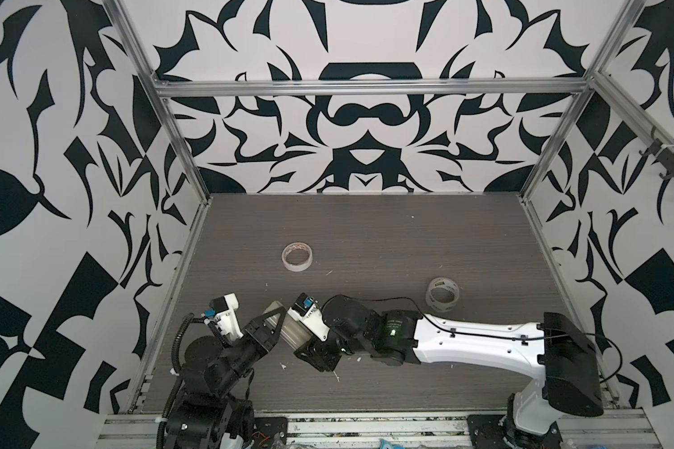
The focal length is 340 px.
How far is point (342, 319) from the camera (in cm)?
55.3
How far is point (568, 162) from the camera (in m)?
1.041
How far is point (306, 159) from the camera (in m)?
1.161
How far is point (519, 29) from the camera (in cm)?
85.0
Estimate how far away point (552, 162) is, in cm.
112.6
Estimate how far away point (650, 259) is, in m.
0.765
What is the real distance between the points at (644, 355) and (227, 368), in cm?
91.3
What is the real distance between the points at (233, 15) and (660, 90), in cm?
98.4
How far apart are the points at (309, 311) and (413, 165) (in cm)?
72.9
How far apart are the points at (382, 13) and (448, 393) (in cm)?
93.1
